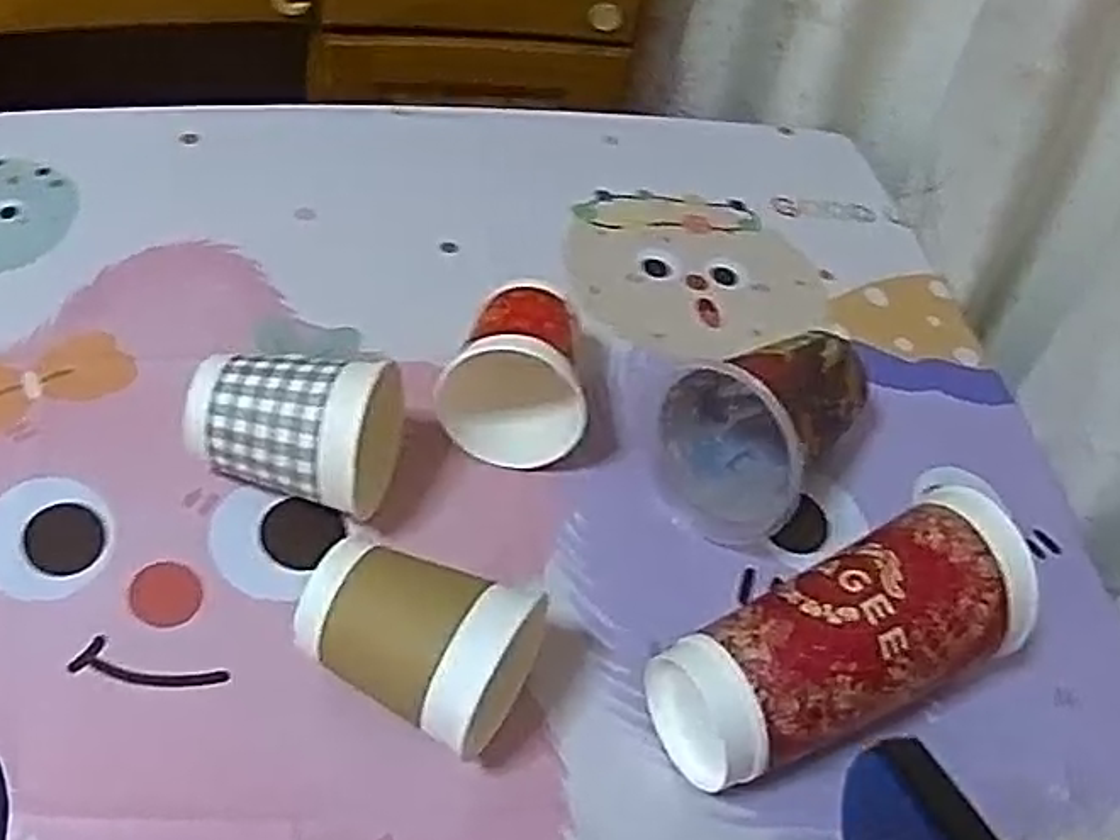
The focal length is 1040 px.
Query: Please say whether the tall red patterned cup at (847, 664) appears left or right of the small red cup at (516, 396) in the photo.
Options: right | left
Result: right
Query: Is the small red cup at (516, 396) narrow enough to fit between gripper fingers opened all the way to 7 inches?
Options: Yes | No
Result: Yes
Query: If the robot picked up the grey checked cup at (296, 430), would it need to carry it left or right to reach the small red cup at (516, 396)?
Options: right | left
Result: right
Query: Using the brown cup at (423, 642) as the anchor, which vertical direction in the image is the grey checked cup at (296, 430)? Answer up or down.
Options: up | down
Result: up
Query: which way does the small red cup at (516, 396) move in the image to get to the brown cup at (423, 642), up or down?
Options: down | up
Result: down
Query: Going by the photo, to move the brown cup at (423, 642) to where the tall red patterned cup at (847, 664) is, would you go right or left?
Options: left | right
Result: right
